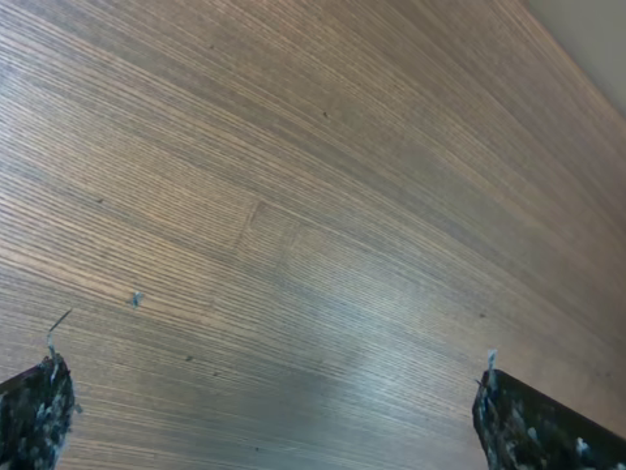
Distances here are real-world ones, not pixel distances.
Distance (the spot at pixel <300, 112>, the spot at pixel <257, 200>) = 0.071m.
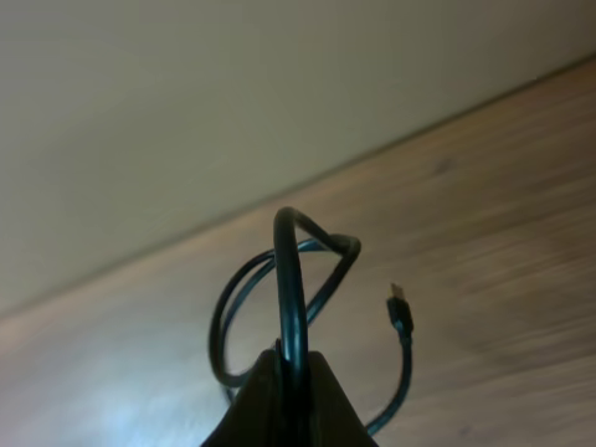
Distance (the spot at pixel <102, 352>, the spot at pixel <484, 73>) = 0.507m.
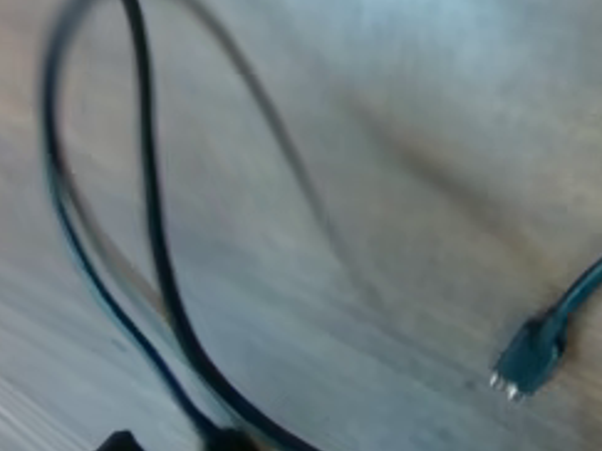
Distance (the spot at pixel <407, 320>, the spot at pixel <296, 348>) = 0.052m.
